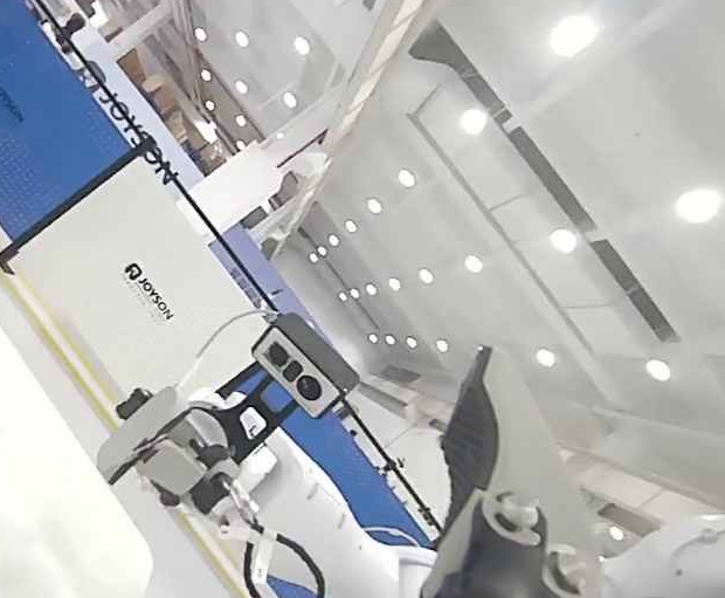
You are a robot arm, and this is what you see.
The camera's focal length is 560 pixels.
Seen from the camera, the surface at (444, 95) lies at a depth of 5.86 m.
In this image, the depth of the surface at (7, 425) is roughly 0.54 m.
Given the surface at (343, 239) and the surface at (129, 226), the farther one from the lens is the surface at (343, 239).
